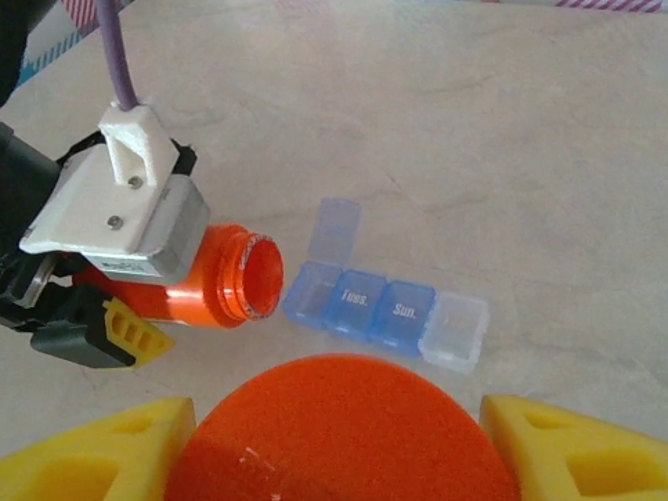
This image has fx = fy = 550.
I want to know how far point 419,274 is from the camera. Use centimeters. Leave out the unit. 34.3
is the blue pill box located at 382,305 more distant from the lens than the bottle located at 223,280 Yes
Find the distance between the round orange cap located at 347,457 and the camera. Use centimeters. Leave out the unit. 7.3
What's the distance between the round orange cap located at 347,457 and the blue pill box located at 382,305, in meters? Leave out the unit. 0.236
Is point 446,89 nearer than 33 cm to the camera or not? No
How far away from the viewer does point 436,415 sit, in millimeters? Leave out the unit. 76
